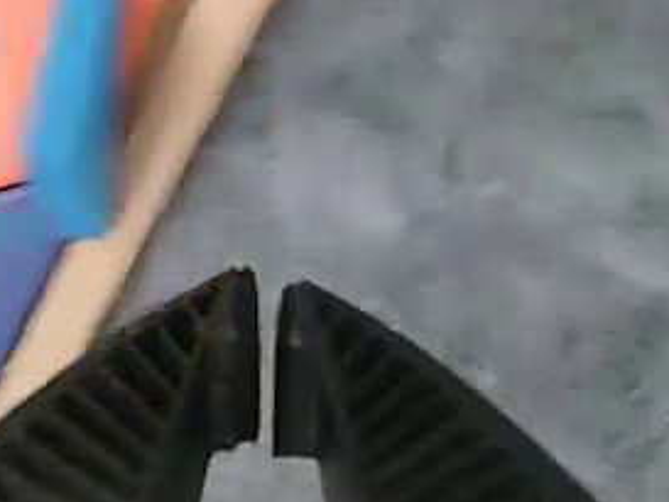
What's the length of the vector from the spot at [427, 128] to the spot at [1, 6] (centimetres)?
Approx. 6.9 centimetres
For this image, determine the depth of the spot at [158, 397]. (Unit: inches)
Approx. 4.3 inches
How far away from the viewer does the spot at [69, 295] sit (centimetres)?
Approx. 18.5 centimetres
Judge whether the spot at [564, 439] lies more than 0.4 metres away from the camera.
No
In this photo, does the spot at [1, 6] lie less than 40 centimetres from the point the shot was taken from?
Yes
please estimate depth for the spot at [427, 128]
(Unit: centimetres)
Approx. 17.9 centimetres
